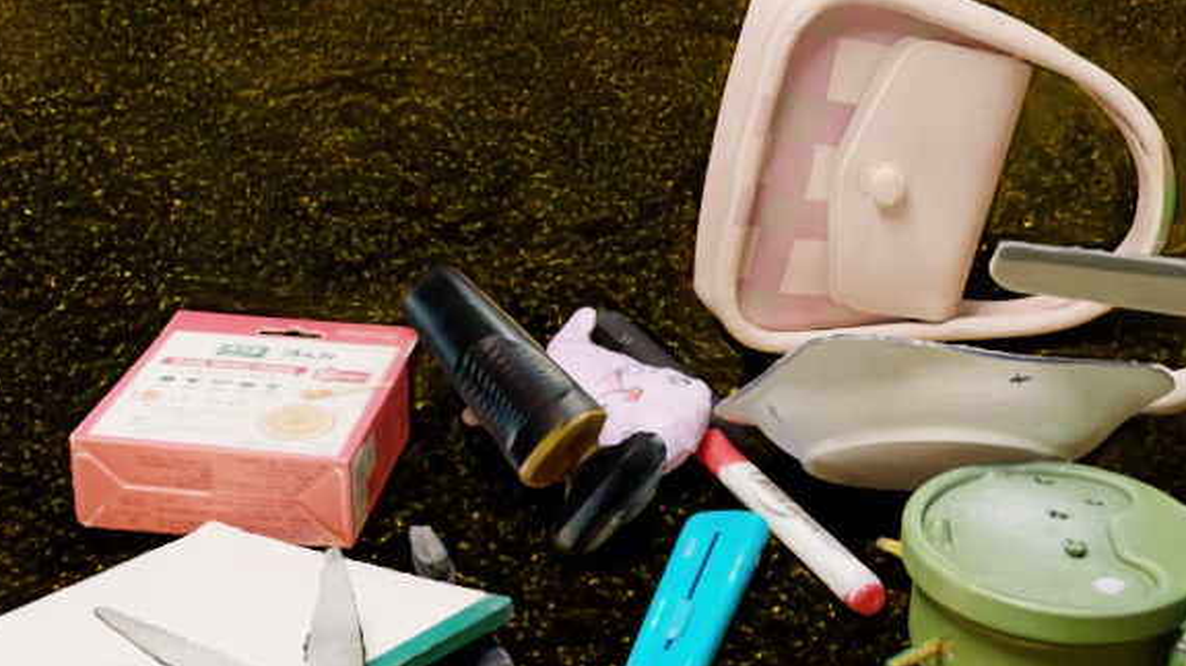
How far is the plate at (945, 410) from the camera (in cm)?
78.7
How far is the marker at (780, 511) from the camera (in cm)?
79.3
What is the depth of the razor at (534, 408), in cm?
80.4
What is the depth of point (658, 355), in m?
0.892
